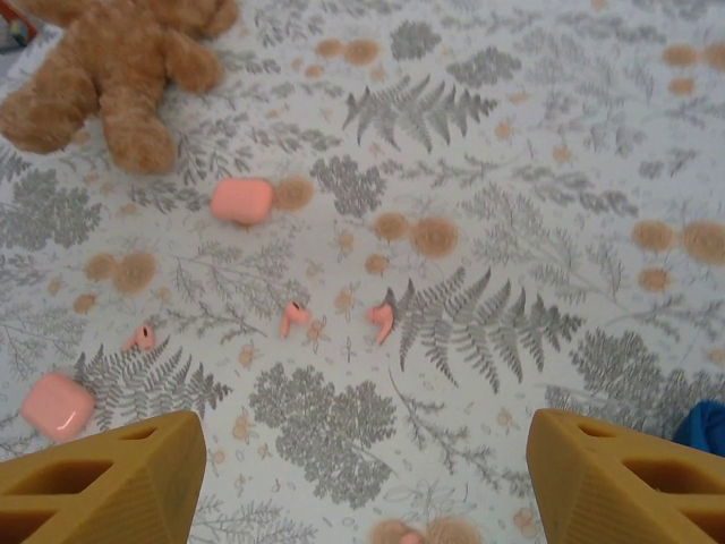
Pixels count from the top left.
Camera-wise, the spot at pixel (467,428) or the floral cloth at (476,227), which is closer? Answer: spot at pixel (467,428)
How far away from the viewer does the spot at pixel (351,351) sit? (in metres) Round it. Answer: 0.37
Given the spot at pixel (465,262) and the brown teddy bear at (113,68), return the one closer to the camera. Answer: spot at pixel (465,262)
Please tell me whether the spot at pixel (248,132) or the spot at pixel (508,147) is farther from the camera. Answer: spot at pixel (248,132)
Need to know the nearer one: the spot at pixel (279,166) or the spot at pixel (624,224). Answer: spot at pixel (624,224)
